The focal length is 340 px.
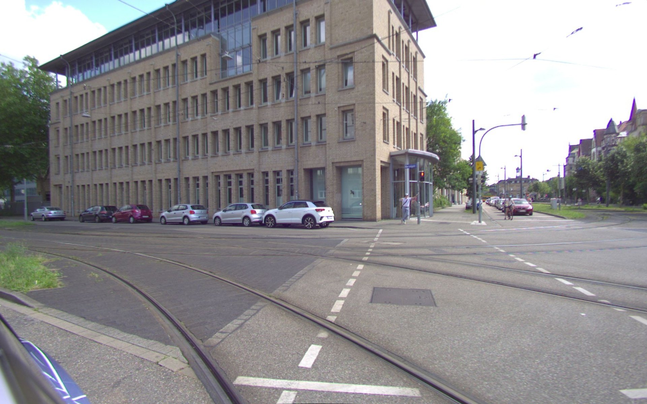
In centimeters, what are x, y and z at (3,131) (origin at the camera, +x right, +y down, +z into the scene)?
(-3734, -799, 3988)

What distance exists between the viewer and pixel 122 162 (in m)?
35.1

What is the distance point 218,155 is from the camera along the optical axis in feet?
91.8

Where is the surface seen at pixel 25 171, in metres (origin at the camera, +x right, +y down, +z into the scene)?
(-38.20, -3.77, 43.76)

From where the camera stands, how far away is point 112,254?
32.0 feet

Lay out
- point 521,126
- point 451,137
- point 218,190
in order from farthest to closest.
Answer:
point 451,137, point 218,190, point 521,126

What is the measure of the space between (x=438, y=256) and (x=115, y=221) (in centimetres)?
2684

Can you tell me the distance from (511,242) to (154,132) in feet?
101

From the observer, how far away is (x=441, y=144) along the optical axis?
32226 millimetres

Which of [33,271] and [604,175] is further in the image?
[604,175]

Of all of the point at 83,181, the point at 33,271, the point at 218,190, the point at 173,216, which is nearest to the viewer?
the point at 33,271

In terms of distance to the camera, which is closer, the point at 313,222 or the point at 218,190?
the point at 313,222

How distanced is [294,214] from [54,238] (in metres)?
11.0

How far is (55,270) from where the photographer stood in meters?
7.10

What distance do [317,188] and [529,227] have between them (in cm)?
1302

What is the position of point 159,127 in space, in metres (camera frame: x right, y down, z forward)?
(-14.83, -6.68, 31.31)

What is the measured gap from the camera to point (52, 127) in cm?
4171

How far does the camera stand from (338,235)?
557 inches

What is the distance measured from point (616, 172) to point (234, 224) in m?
49.6

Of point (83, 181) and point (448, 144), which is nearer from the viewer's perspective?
point (448, 144)

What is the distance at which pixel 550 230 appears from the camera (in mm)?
15232

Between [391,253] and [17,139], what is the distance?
5078cm

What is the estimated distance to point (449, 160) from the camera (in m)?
33.3
